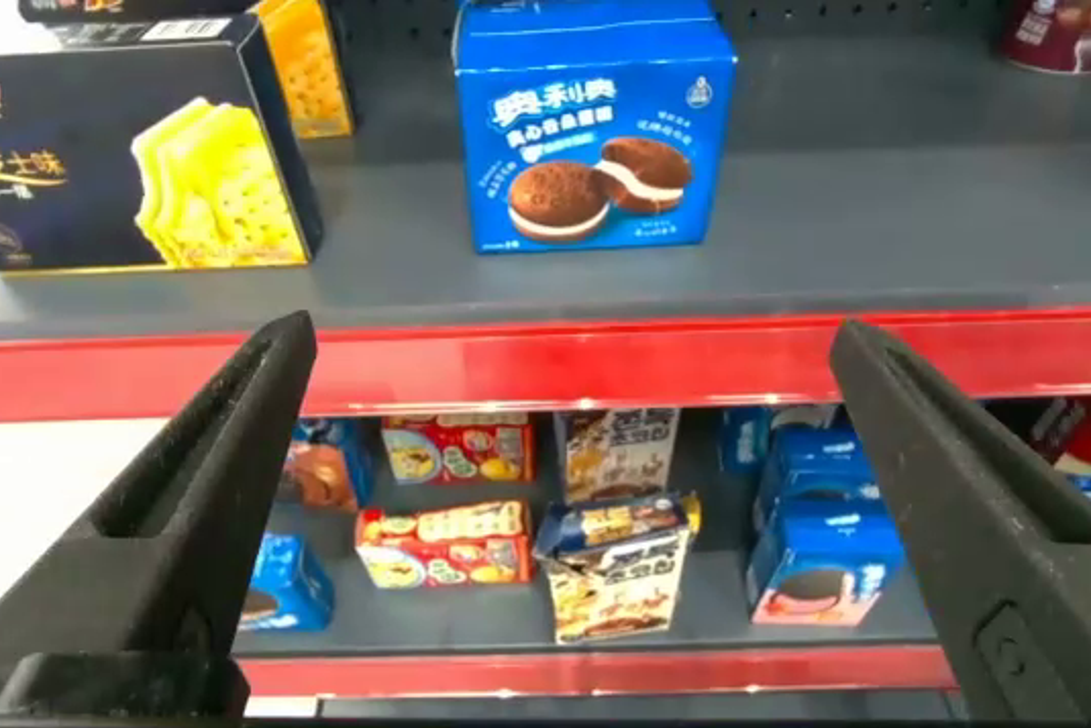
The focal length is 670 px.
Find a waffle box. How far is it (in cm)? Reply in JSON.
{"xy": [100, 145], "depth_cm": 28.0}
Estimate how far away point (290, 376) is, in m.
0.115
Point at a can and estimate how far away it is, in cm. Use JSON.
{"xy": [1065, 33], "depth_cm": 41.1}
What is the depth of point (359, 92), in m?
0.454
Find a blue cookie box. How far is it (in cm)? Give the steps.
Pixel: (586, 72)
Edge pixels: (463, 126), (724, 126)
Size in the image = 724 - 463 = 261 px
Real size: about 10.8 cm
Depth = focal length * real size / size in the image = 670 * 10.8 / 261 = 27.7 cm
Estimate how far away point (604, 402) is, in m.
0.307
